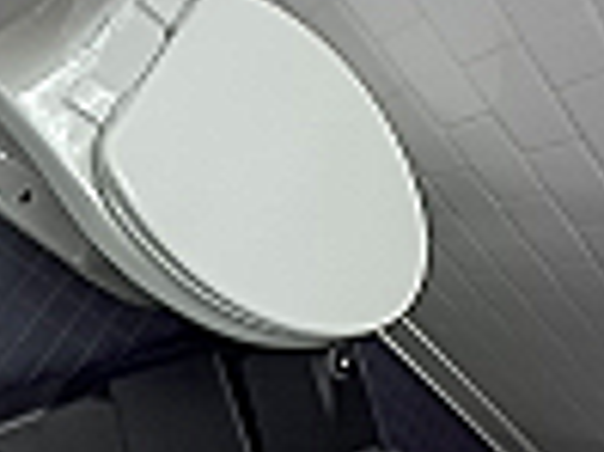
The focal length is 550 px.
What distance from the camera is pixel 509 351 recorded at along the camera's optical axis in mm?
1179

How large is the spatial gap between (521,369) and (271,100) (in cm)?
91.6

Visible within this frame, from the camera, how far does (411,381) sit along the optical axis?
55.06 inches

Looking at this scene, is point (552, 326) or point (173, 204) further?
point (552, 326)

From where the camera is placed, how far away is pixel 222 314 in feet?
1.909

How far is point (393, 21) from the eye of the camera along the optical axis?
673 mm

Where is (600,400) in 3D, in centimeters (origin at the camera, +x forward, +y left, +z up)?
(116.0, -63.2, -36.9)

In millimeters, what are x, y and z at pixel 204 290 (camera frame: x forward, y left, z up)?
(546, 99, -65)

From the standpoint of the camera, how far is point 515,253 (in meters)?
0.912

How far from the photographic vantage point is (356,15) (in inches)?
27.17

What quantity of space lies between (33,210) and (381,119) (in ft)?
1.912

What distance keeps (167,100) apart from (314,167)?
0.189 m

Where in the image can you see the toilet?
[3, 155]

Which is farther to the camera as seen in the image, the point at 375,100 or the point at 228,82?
the point at 375,100

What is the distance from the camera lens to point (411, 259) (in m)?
0.729

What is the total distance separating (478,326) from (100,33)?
3.052 ft

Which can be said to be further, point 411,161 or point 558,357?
point 558,357

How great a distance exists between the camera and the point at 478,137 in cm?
75.8
